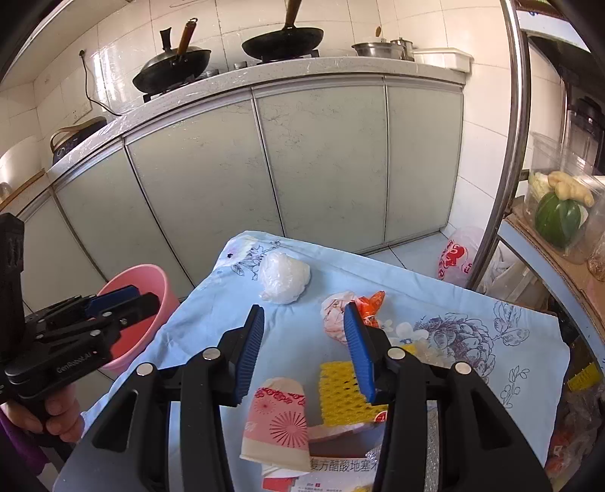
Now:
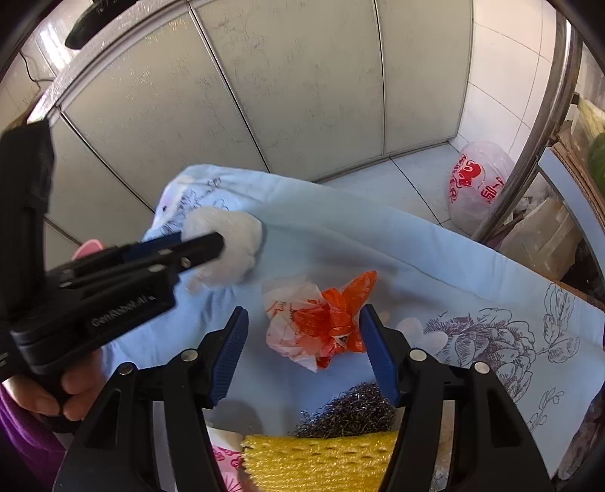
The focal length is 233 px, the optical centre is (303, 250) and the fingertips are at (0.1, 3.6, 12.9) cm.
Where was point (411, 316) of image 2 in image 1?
[405, 321]
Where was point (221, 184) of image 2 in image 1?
[281, 245]
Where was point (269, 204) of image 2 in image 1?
[318, 260]
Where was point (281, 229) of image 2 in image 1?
[323, 273]
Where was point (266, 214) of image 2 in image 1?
[316, 265]
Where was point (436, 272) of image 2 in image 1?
[418, 296]
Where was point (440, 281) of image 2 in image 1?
[421, 301]
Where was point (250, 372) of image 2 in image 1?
[299, 361]
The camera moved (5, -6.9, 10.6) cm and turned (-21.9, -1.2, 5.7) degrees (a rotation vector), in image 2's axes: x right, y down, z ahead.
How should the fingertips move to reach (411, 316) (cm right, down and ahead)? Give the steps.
In image 1: (405, 321)
Lens distortion: significant, but it mostly cancels in the depth
With the camera's turn undone = (405, 321) rotated by (21.9, 1.2, -5.7) degrees = (409, 220)
Disparity in y = 220 - 316 = -96 px
Pixels from centre = 220 - 250 = -30 px
Depth = (focal length · move down - pixels from centre · move ahead) / disparity = (233 · (-6.9) - (-30) · 10.6) / (-96) = (-1607.7 - (-318)) / (-96) = -1289.7 / (-96) = 13.4 cm
Right of the camera ≈ 7.0 cm
Down from the camera ≈ 4.2 cm
Offset = (right, down, depth) - fingertips = (7.0, 4.2, 13.4) - (0.1, 3.6, 12.9) = (6.9, 0.6, 0.5) cm
Between the fingers? no
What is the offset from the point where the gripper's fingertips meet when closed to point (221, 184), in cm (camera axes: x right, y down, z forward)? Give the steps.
In image 1: (281, 245)
Lens distortion: too large to triangulate
Depth by eye ≈ 21.5 cm
Right of the camera ≈ -8.2 cm
Down from the camera ≈ -6.5 cm
Offset = (right, down, depth) - fingertips = (-8.2, -6.5, 21.5) - (0.1, 3.6, 12.9) = (-8.3, -10.1, 8.6) cm
Between the fingers? no
